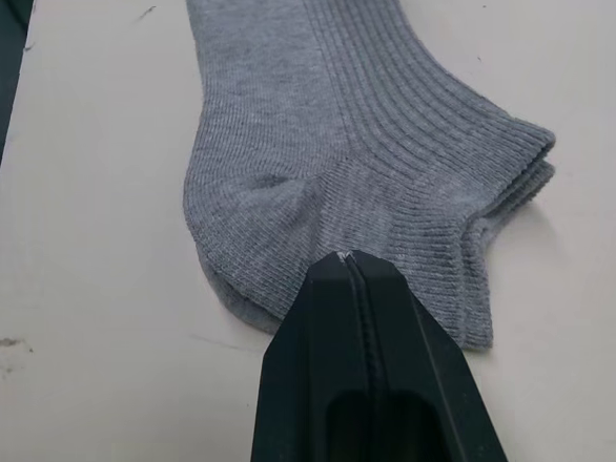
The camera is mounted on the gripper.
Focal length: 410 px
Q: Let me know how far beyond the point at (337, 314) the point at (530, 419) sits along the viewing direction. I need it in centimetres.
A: Roughly 2.2cm.
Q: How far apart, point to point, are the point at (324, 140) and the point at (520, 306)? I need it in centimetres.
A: Roughly 6.9cm.
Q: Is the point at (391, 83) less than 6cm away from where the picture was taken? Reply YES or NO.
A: NO.
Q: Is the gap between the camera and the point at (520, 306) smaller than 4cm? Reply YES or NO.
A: NO.
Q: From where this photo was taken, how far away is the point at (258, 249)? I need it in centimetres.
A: Roughly 9.9cm.
